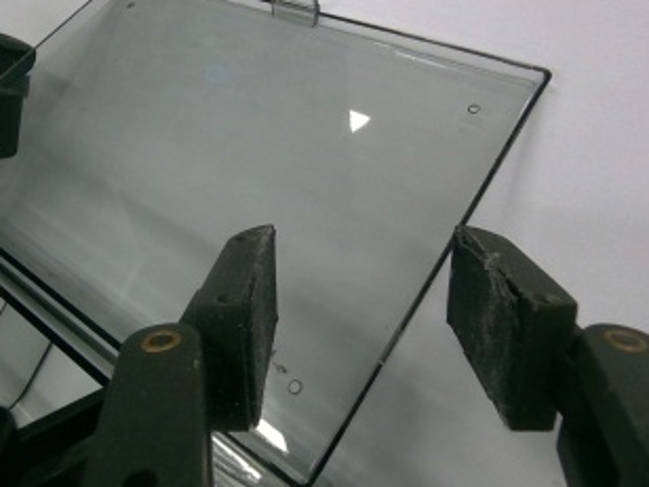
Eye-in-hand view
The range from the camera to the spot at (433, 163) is 137mm.
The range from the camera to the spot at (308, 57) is 161mm.
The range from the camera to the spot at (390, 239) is 136mm.
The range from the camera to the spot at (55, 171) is 195mm.
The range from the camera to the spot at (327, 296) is 139mm.
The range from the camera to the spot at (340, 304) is 138mm.
